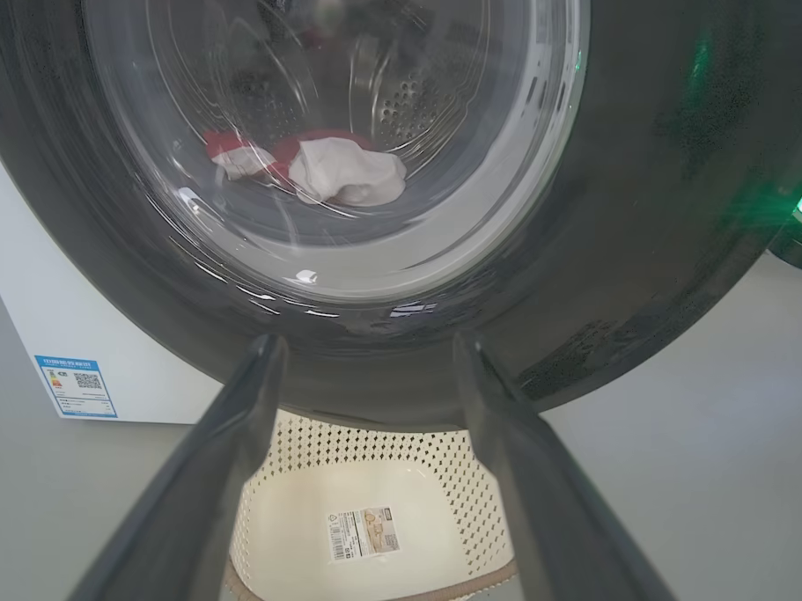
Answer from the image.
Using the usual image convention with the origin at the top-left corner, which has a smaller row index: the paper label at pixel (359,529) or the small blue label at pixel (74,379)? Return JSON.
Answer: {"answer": "the small blue label"}
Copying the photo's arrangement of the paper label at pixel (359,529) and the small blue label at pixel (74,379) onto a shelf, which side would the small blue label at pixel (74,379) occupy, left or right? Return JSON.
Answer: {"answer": "left"}
